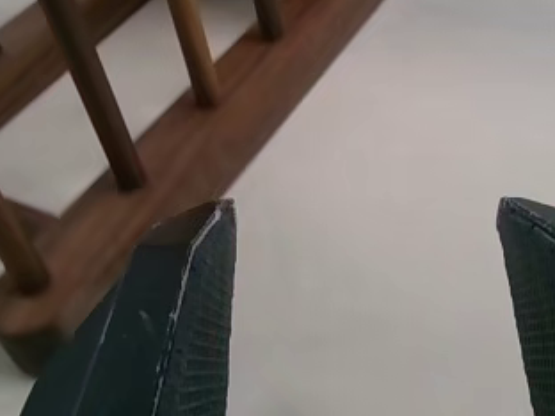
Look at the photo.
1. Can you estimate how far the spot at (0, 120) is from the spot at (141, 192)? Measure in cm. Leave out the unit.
9.3
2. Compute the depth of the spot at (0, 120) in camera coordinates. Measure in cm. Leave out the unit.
25.1
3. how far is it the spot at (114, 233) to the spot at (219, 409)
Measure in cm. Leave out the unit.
9.7
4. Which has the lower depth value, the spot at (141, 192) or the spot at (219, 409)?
spot at (219, 409)
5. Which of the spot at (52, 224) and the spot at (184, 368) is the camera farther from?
spot at (52, 224)
